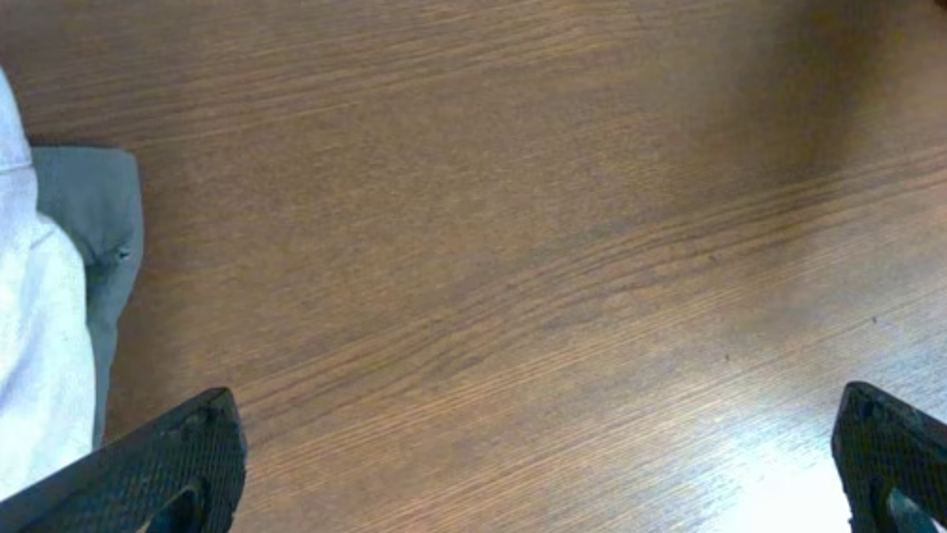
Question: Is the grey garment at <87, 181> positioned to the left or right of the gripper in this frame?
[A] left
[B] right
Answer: A

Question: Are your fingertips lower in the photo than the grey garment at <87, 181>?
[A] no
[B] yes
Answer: B

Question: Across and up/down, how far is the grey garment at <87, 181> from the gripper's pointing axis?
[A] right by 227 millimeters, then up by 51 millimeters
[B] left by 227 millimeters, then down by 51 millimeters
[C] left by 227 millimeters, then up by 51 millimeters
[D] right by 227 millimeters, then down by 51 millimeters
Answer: B

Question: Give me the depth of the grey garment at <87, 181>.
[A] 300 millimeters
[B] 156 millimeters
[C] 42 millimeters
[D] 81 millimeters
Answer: A

